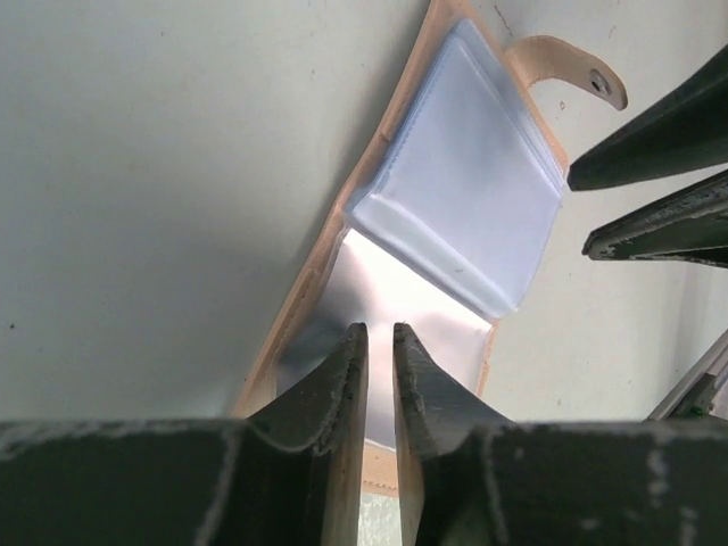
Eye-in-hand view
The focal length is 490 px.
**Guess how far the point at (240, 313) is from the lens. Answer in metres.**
0.128

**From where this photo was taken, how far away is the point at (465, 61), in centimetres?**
16.2

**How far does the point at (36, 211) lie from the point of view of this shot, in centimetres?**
9.5

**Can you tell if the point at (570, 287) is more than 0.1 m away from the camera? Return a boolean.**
true

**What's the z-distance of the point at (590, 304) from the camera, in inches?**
11.0

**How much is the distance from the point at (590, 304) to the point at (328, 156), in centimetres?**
20.8

